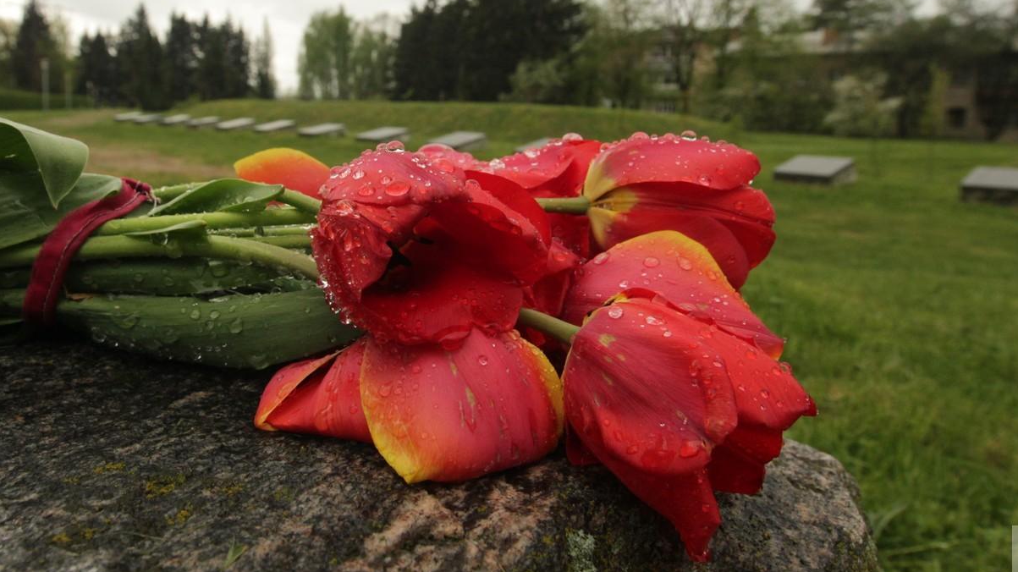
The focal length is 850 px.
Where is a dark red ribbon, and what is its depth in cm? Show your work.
Pixel: (70, 246)
Edge pixels: (23, 320), (129, 178)
Size in pixels = √((129 − 23)² + (320 − 178)²) = 177 px
Actual size ≈ 6.5 cm
Distance from the camera = focal length × actual size / size in pixels = 850 × 6.5 / 177 = 31.2 cm
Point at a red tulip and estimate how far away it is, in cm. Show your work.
Pixel: (425, 402)
Edge pixels: (262, 397), (560, 410)
Size in pixels = √((560 − 262)² + (410 − 397)²) = 298 px
Actual size ≈ 8.3 cm
Distance from the camera = focal length × actual size / size in pixels = 850 × 8.3 / 298 = 23.7 cm
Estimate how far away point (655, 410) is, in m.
0.215
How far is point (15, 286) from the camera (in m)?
0.322
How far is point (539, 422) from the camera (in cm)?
23.9
